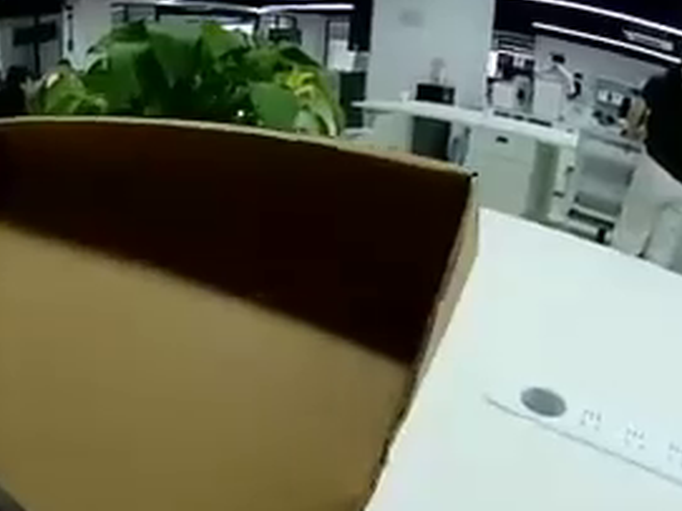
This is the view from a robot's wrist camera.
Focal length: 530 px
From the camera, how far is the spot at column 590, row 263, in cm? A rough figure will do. About 77 cm
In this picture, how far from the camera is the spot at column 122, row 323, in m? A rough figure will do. About 0.20 m
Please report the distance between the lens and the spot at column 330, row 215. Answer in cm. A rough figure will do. About 18 cm
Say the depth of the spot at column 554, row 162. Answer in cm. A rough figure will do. About 312 cm
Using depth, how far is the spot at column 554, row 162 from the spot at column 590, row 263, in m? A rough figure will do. About 2.61 m
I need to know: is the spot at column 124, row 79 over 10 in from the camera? Yes
